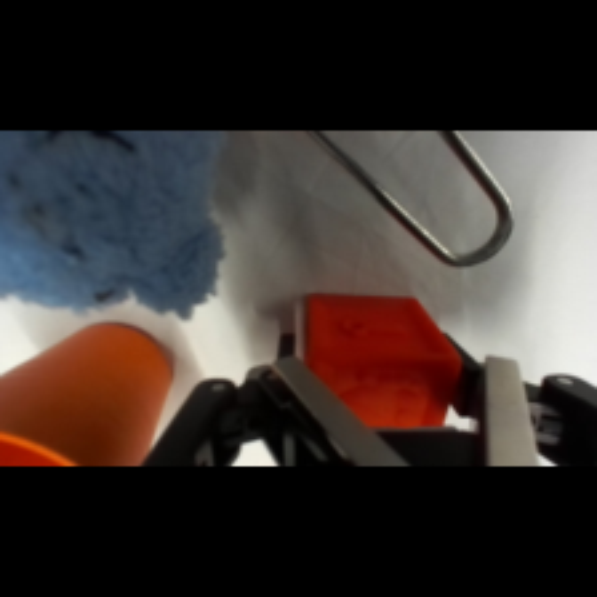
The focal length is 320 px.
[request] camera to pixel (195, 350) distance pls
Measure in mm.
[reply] 168 mm
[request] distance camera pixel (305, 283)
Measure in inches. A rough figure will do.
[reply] 6 in
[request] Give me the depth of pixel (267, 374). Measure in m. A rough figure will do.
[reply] 0.11 m
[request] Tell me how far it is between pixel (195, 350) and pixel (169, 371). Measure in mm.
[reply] 18 mm
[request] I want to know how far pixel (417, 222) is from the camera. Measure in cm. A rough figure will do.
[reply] 14 cm
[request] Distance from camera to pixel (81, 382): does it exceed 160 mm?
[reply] No
